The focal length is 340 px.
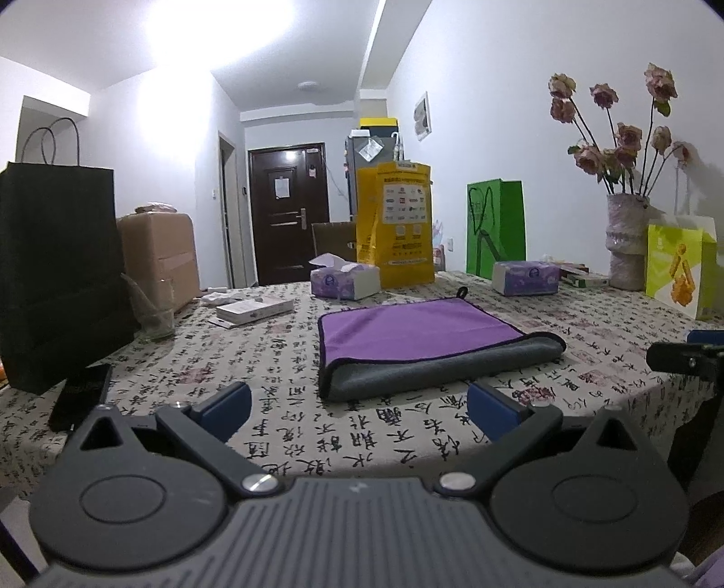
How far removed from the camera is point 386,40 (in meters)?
2.41

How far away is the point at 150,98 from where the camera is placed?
7.965 feet

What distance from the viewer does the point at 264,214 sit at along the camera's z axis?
15.981ft

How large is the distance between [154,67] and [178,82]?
0.42 meters

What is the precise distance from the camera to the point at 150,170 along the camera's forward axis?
8.453 feet

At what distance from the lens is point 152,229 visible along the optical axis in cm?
56.7

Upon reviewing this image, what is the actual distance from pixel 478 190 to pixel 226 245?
3606mm

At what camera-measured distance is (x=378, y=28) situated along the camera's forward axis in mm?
2189

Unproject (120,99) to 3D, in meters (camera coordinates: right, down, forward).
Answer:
(-2.489, -2.104, 2.352)

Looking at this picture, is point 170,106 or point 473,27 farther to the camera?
point 170,106

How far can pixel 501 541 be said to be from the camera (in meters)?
0.04

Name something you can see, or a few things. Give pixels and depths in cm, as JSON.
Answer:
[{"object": "table", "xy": [280, 362], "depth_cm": 42.8}]

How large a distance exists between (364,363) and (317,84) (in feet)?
14.43

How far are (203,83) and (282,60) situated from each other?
0.88 m

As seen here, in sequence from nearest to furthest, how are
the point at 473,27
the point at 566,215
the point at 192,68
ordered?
the point at 566,215
the point at 473,27
the point at 192,68

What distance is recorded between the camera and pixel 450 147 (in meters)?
2.04

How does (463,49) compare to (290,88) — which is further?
(290,88)

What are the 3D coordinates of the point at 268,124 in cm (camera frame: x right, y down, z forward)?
(-142.5, -275.2, 457.8)
